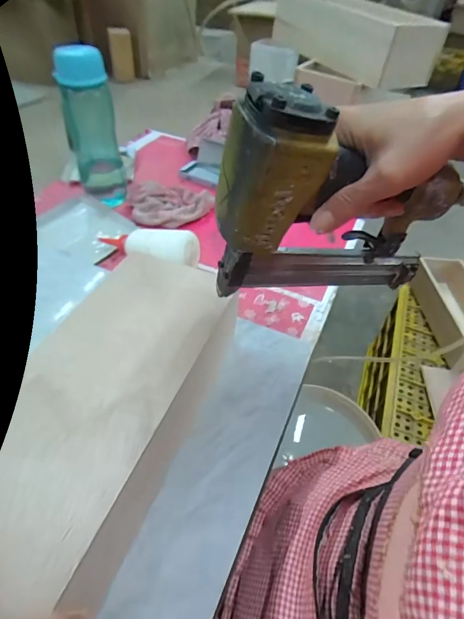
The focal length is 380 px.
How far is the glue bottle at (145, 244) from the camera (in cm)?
54.1
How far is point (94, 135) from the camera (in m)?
0.591
